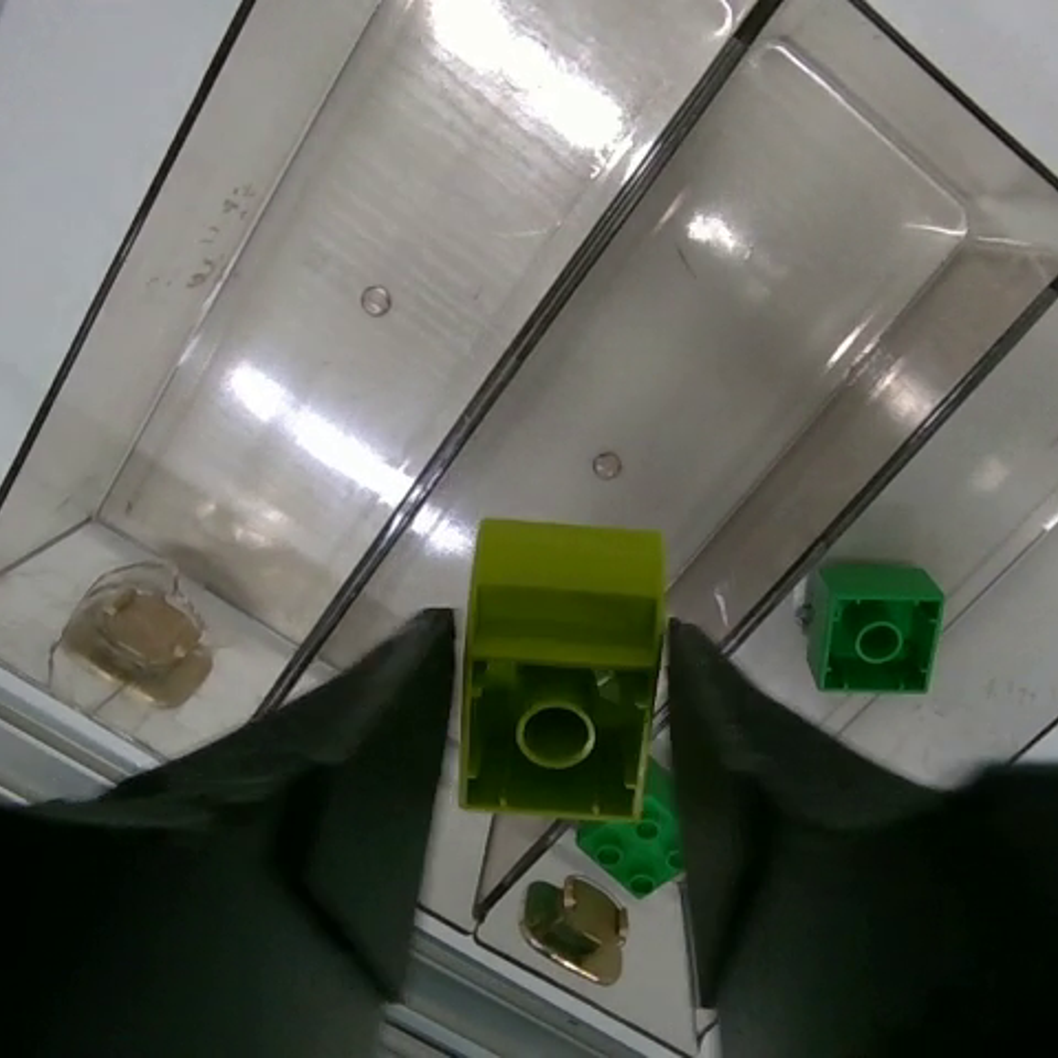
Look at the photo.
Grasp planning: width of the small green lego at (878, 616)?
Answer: 35 mm
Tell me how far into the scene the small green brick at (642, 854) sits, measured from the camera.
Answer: 274 mm
